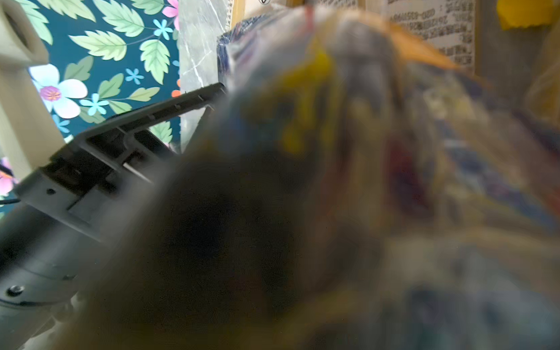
### What's the camera's distance to the spot at (537,3)? Answer in mm. A rough figure will do.
65 millimeters.

### Give me the range from the camera to the spot at (102,14). Answer in mm. A rough figure will do.
417 millimeters or so.

### Report the depth value at the spot at (198,323). Answer in mm. A rough figure will do.
82 millimeters or so.

### At what distance from the camera does the spot at (517,67) appear? Answer in mm. A rough figure will do.
Roughly 80 millimeters.

### What's the range from the camera to the spot at (156,122)? Answer in mm. A rough figure will do.
I'd estimate 136 millimeters.

### What depth would a depth sensor at the camera report for the spot at (46,61)? Answer in mm. A rough figure will do.
Its depth is about 420 millimeters.

### Estimate the camera's range to the spot at (114,5). Answer in mm. A rough figure will do.
Estimated at 417 millimeters.

### I want to know how far the spot at (198,323) is from the spot at (102,14). Answer in mm. A rough figure will do.
About 531 millimeters, straight-line.

